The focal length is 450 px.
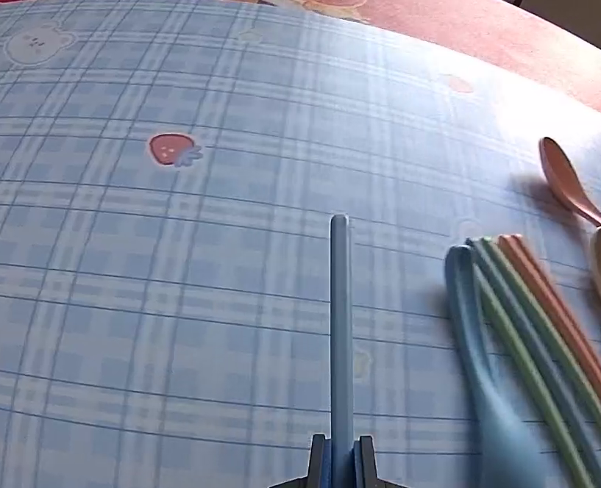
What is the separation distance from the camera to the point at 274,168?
0.243 metres

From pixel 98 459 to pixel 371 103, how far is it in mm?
258

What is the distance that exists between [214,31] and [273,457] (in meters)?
0.290

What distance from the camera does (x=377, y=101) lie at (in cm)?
29.4

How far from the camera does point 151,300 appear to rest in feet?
0.622

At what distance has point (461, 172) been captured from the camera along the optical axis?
0.894ft

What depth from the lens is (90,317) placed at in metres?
0.180

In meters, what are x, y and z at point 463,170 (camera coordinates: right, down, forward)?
(0.102, -0.049, 0.274)

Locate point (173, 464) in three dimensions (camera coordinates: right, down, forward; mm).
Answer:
(-51, 82, 154)

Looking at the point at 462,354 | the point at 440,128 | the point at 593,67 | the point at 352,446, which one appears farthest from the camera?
the point at 593,67

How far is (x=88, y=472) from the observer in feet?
0.476

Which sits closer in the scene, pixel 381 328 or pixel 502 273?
pixel 381 328

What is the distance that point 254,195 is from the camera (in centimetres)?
23.0

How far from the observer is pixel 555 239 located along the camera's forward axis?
0.261 metres

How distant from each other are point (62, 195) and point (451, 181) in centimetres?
22.0

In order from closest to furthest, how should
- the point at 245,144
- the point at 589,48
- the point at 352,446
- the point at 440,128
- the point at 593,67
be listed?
the point at 352,446 → the point at 245,144 → the point at 440,128 → the point at 593,67 → the point at 589,48

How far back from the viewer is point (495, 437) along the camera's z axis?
16.8 centimetres

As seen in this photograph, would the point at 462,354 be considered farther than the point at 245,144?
No

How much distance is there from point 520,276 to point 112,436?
22.2 centimetres

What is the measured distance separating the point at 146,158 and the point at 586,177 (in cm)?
31.8

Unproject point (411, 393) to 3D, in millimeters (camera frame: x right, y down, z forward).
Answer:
(49, 65, 187)

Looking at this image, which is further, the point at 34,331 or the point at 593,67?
the point at 593,67

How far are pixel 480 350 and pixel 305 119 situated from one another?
16.6 centimetres
